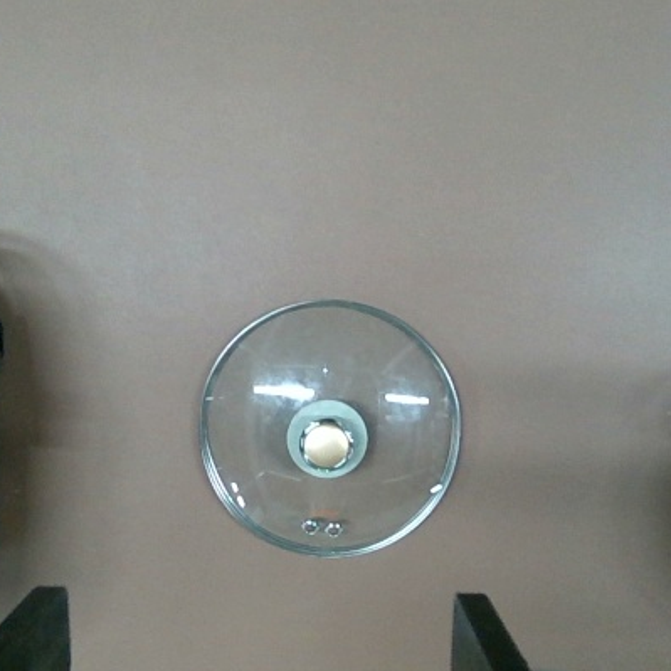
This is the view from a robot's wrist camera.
measured fingertip distance to the lid at pixel (333, 421) (inches): 16.8
